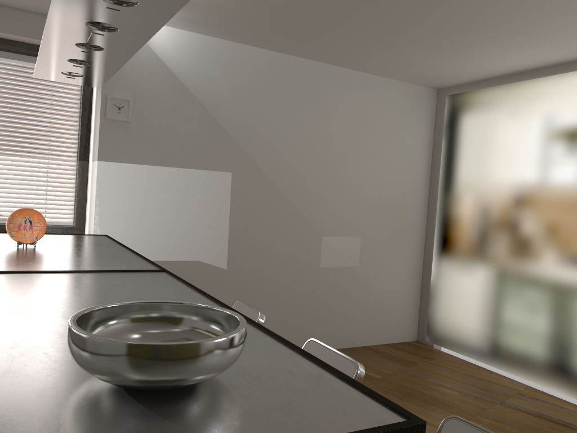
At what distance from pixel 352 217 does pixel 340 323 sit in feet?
3.47

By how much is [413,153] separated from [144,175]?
2.84 metres

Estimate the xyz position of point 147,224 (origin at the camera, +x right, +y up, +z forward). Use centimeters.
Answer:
(-113, -7, 399)

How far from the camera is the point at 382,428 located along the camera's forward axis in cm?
75

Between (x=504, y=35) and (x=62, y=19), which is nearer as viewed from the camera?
(x=62, y=19)

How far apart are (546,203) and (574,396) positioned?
5.11ft

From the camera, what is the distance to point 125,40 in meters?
1.78

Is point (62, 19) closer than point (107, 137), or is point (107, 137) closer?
point (62, 19)

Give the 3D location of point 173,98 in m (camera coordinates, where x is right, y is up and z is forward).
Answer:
(-0.92, 0.95, 4.02)

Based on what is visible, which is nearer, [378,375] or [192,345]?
[192,345]

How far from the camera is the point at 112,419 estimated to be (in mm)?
726

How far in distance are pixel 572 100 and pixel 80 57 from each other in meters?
3.77

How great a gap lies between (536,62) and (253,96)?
2411 mm

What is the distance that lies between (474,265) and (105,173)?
11.4 ft

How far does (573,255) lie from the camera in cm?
401

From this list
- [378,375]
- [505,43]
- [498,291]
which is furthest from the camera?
[498,291]

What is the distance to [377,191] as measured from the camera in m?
5.10

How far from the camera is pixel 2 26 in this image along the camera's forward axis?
3513 mm

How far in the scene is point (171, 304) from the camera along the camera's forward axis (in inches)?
41.2

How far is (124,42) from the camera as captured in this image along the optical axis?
1799 millimetres

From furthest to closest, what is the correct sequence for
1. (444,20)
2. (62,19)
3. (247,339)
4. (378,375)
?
(378,375), (444,20), (62,19), (247,339)

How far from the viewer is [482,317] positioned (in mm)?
4750

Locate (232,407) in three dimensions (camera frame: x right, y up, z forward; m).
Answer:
(-0.09, -0.30, 0.80)
